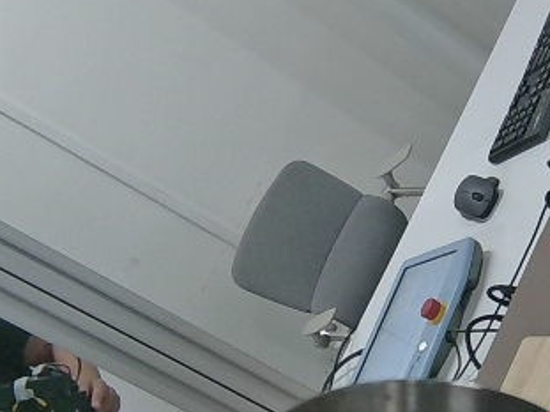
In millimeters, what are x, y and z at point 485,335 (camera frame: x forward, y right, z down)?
(944, 248, 151)

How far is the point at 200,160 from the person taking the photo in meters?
2.70

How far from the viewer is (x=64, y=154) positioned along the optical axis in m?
2.60

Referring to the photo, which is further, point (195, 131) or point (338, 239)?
point (195, 131)

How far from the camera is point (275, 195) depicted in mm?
2361

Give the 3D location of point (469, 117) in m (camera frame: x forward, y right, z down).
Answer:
(1.503, 0.356, -0.162)

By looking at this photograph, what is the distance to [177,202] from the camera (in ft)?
8.70

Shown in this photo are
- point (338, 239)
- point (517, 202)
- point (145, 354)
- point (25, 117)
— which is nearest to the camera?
point (145, 354)

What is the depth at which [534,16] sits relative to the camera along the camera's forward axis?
4.844 ft

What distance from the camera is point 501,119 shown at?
1.34 metres

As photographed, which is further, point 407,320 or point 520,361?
point 407,320

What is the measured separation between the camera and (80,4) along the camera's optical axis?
2700 mm

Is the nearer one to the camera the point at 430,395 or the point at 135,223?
the point at 430,395

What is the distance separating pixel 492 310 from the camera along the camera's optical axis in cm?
98.4

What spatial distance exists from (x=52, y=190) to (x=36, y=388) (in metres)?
1.43

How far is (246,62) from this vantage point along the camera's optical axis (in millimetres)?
2797

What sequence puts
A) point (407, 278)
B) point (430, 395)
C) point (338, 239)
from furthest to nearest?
point (338, 239)
point (407, 278)
point (430, 395)

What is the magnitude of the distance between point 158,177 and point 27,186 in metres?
0.39

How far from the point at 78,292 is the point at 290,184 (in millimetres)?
1777

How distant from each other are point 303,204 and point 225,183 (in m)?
0.42

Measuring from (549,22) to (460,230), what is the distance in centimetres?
38.5

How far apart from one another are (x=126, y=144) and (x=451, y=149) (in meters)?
1.39

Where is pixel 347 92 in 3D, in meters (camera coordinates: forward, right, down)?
(2.862, 0.250, -0.385)
